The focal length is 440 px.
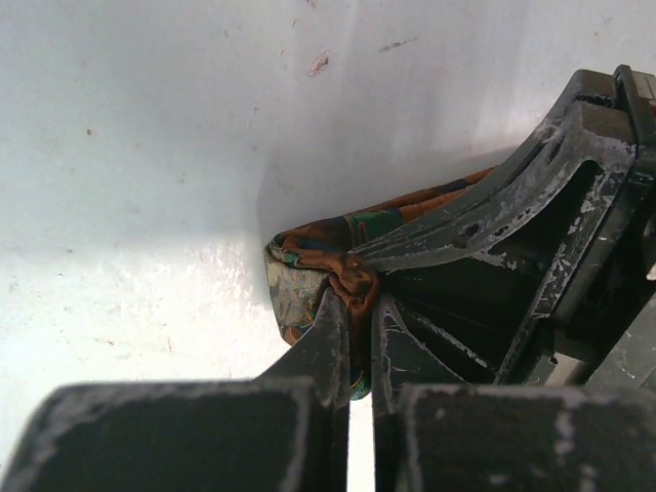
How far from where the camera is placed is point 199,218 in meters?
0.157

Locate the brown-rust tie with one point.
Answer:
[295,264]

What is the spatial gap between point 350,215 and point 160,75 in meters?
0.081

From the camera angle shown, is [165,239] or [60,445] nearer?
[60,445]

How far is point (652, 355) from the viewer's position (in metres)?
0.088

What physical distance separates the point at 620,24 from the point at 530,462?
25.5cm

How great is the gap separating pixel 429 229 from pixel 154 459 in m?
0.115

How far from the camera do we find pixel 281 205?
16.8 centimetres

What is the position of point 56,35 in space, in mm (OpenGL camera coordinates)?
(-71, 55, -122)

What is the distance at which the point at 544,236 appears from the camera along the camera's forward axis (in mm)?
104

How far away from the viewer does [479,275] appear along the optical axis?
12.7 centimetres

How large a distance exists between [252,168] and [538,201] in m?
0.099

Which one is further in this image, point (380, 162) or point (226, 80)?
point (380, 162)

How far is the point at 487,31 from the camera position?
0.176m

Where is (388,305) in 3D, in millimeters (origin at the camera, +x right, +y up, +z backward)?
(17, -17, -121)

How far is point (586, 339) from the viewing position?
105mm

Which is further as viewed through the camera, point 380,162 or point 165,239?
point 380,162

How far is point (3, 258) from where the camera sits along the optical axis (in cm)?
13.8
